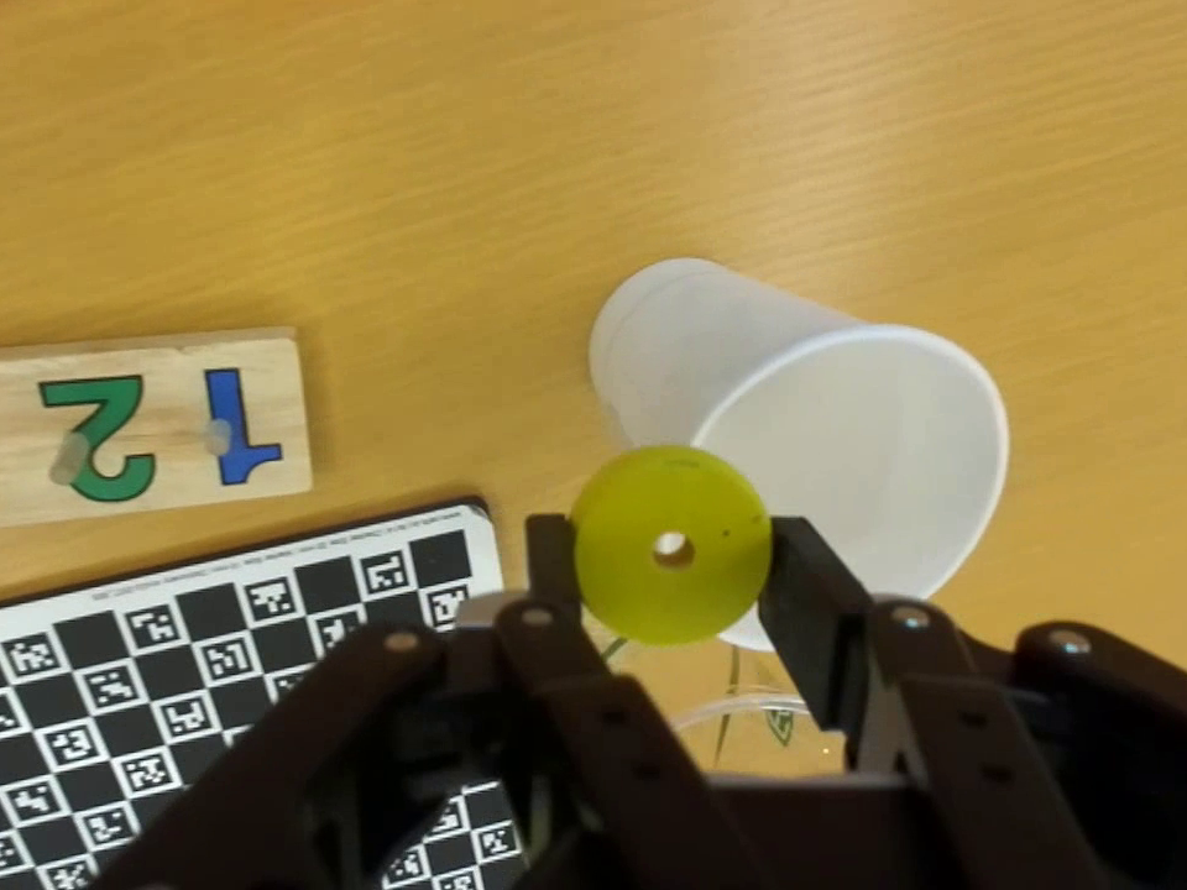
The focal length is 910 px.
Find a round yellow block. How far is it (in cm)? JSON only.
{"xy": [669, 511], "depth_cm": 15.8}
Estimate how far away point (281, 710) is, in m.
0.105
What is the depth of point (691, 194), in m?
0.286
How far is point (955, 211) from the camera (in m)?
0.308
